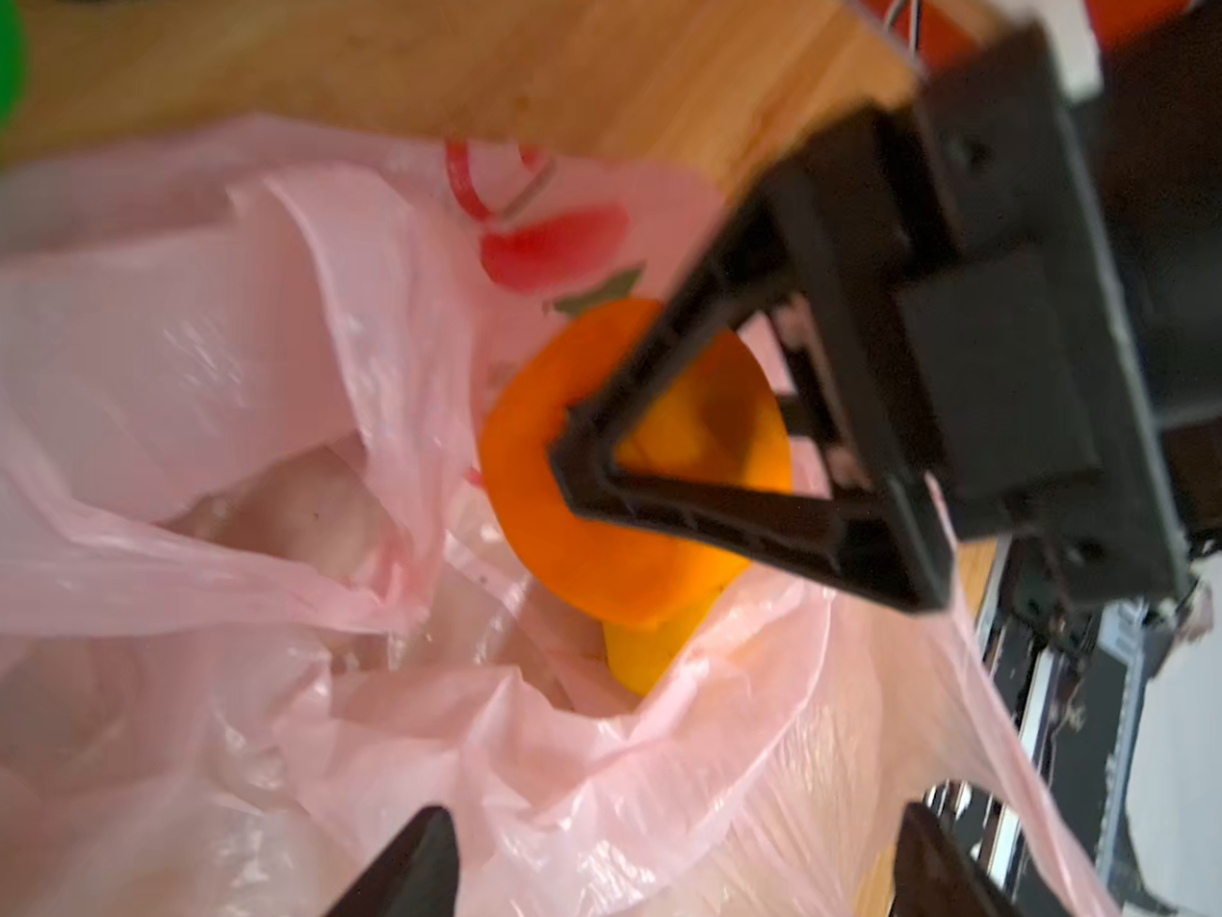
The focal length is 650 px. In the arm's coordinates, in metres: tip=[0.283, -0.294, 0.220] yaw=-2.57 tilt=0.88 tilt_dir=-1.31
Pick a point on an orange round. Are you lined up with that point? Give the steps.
Orange round: pixel (711, 432)
Spot straight below the gripper: (538, 789)
Error right in the picture ≈ 0.014 m
Error up in the picture ≈ 0.067 m
Picture right, in the arm's axes = (cos(yaw), sin(yaw)) = (cos(-2.57), sin(-2.57)) = (-0.841, -0.541)
Picture up, in the arm's axes = (-sin(yaw), cos(yaw)) = (0.541, -0.841)
Move = error right × picture right + error up × picture up = 0.014 × (-0.841, -0.541) + 0.067 × (0.541, -0.841) = (0.024, -0.064) m
Target = tip + move = (0.283, -0.294) + (0.024, -0.064) = (0.307, -0.358) m
Distance to move = √(0.024² + (-0.064)²) = 0.068 m
Lined up (within 0.02 m)? 0.068 ≥ 0.02, so no
